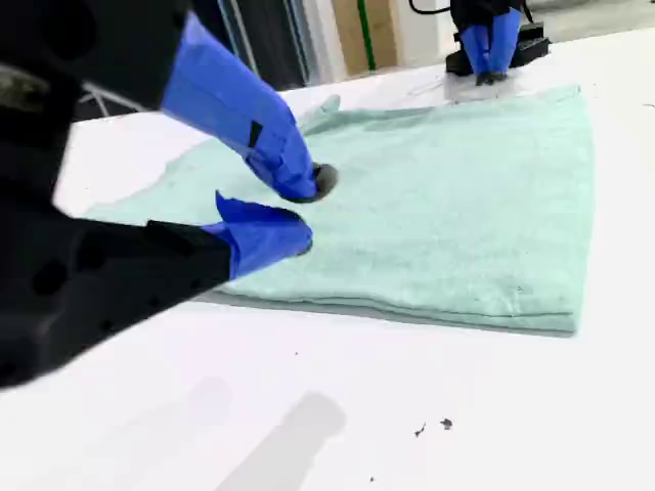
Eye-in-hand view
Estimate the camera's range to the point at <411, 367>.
Roughly 13.4 cm from the viewpoint.
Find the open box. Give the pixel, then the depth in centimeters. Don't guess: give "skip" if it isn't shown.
skip
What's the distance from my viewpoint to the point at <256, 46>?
The point at <256, 46> sits about 218.1 cm away.
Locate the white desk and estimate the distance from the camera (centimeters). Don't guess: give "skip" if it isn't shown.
<358, 409>, 12.5 cm
